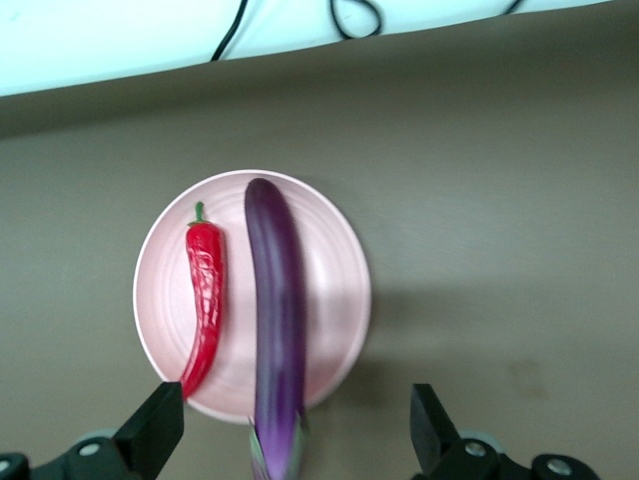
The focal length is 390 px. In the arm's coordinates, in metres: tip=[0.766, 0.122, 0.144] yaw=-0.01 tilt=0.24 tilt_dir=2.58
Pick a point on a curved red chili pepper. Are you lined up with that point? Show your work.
Curved red chili pepper: at (205, 237)
Spot straight below the gripper: (346, 331)
Offset right in the image ≈ -0.113 m
Offset up in the image ≈ 0.075 m
Image right, in the arm's axes = (cos(yaw), sin(yaw)) = (cos(-0.01), sin(-0.01)) = (1.000, -0.010)
Image up, in the arm's axes = (-sin(yaw), cos(yaw)) = (0.010, 1.000)
Move = offset right × image right + offset up × image up = -0.113 × (1.000, -0.010) + 0.075 × (0.010, 1.000) = (-0.112, 0.076) m
New position = tip + move = (0.766, 0.122) + (-0.112, 0.076) = (0.654, 0.198) m
Distance to move = √((-0.112)² + 0.076²) = 0.135 m
Lined up (within 0.02 m)? 0.135 ≥ 0.02, so no
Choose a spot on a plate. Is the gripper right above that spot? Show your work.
Plate: at (335, 269)
Spot straight below the gripper: (346, 331)
Offset right in the image ≈ -0.009 m
Offset up in the image ≈ 0.048 m
Image right, in the arm's axes = (cos(yaw), sin(yaw)) = (cos(-0.01), sin(-0.01)) = (1.000, -0.010)
Image up, in the arm's axes = (-sin(yaw), cos(yaw)) = (0.010, 1.000)
Move = offset right × image right + offset up × image up = -0.009 × (1.000, -0.010) + 0.048 × (0.010, 1.000) = (-0.009, 0.048) m
New position = tip + move = (0.766, 0.122) + (-0.009, 0.048) = (0.757, 0.170) m
Distance to move = √((-0.009)² + 0.048²) = 0.049 m
Lined up (within 0.02 m)? 0.049 ≥ 0.02, so no
